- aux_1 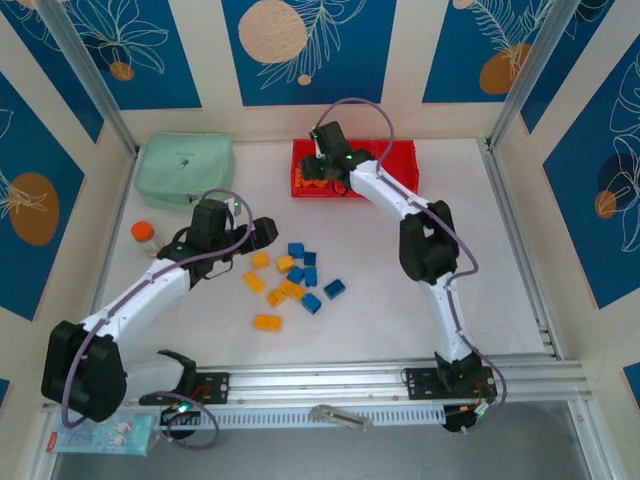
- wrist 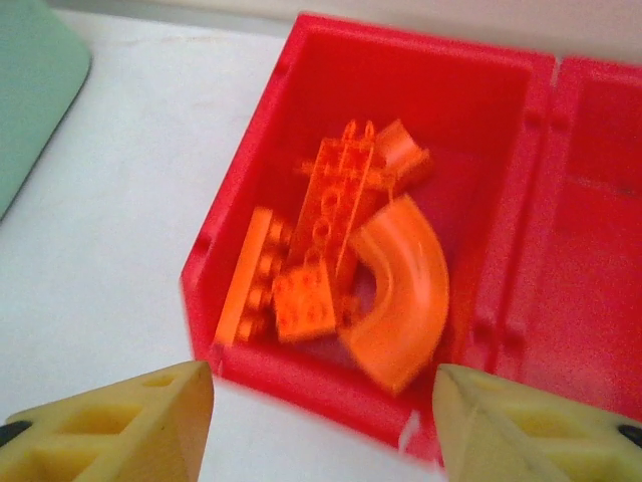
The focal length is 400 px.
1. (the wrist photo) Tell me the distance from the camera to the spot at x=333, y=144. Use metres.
The spot at x=333, y=144 sits about 0.205 m away.
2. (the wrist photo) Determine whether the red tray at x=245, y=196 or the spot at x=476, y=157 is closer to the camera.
Closer: the red tray at x=245, y=196
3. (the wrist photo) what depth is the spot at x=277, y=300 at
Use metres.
I'd say 0.190 m.
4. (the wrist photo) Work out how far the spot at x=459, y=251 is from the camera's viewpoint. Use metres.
Close to 0.204 m.
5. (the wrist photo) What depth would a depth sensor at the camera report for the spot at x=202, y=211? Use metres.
0.254 m.
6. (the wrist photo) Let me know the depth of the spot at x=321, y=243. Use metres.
Somewhere near 0.198 m.
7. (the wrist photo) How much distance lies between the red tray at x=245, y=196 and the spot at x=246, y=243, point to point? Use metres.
Looks like 0.022 m.
